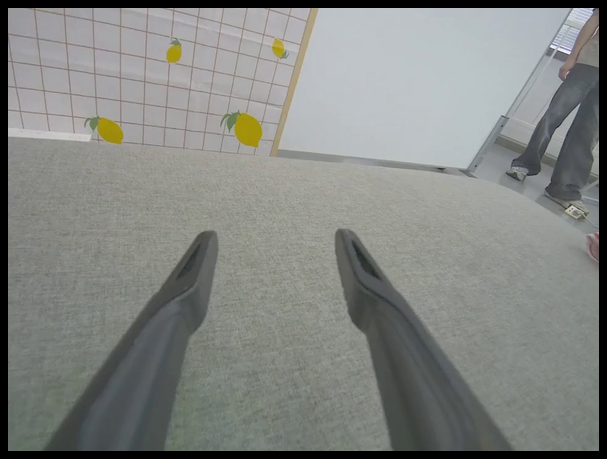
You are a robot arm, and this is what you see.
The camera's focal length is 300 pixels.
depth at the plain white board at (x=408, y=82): 1.111 meters
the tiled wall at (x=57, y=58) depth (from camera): 0.514 meters
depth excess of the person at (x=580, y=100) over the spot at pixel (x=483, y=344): 1.634 meters
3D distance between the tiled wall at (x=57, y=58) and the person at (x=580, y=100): 2.483 meters
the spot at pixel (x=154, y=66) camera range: 0.599 meters
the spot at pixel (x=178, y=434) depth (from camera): 0.092 meters
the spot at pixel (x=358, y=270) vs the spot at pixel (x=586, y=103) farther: the spot at pixel (x=586, y=103)
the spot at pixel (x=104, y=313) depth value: 0.112 meters
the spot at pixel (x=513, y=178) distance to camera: 2.033 meters
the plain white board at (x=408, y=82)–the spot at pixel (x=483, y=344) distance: 1.142 meters
